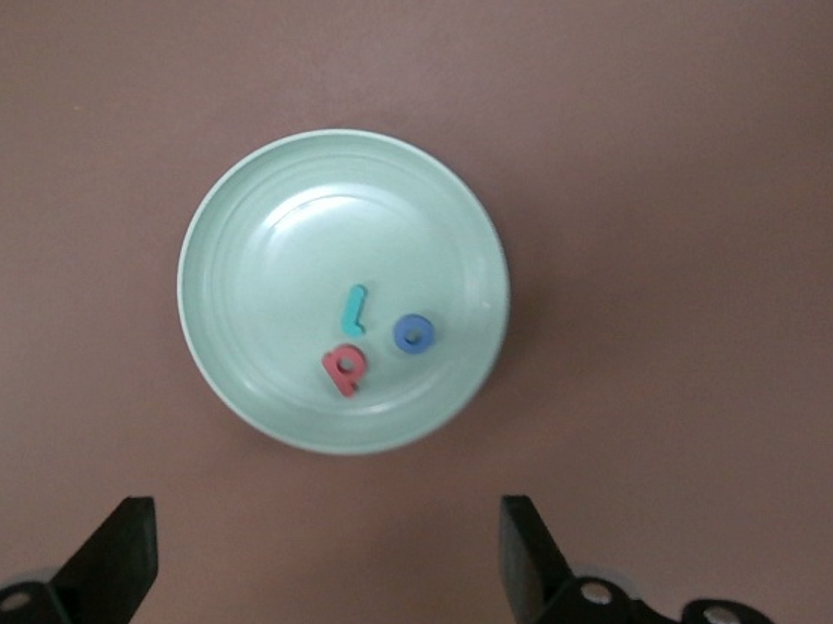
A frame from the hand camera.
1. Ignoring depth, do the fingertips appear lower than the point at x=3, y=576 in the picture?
No.
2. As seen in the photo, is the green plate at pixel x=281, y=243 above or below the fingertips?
Above.
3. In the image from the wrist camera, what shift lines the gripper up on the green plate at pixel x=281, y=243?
43 millimetres to the left, then 72 millimetres up.
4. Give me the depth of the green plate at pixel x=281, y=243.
Roughly 362 millimetres.
